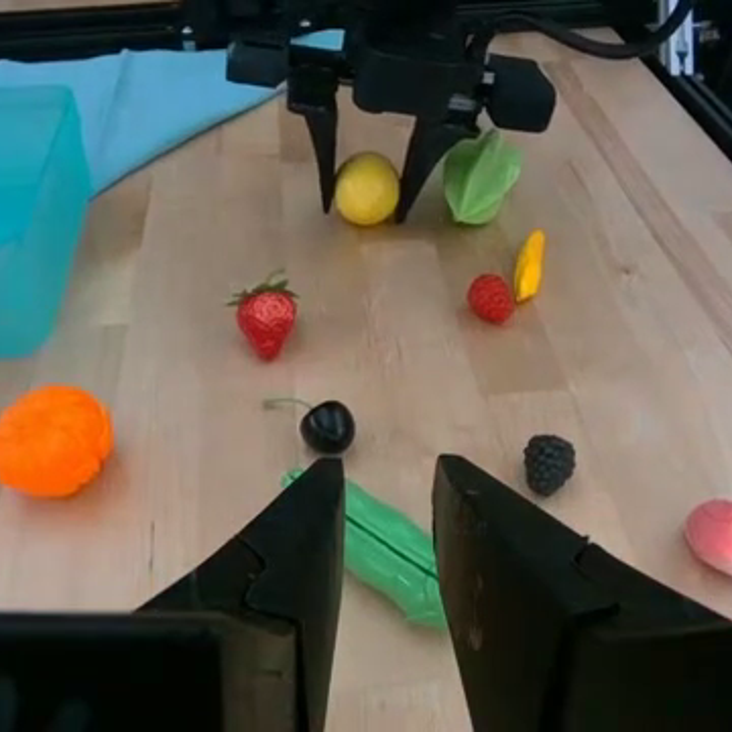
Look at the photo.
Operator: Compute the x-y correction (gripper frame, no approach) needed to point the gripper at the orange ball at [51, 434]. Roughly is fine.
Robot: left 129 mm; down 64 mm
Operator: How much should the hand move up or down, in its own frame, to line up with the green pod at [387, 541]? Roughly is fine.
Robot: down 92 mm
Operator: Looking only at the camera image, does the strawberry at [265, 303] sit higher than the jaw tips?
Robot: yes
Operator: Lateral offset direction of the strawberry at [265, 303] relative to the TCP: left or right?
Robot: left
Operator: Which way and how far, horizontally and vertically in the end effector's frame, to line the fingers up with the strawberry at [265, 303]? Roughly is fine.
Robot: left 45 mm; down 28 mm
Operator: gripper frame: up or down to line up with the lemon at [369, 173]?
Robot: up
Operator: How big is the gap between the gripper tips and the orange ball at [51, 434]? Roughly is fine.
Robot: 211 mm
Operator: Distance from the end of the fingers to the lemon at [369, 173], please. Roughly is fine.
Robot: 325 mm
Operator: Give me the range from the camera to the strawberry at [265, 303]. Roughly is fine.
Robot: 342 mm
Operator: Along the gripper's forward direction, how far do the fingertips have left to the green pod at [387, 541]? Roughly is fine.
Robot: 119 mm
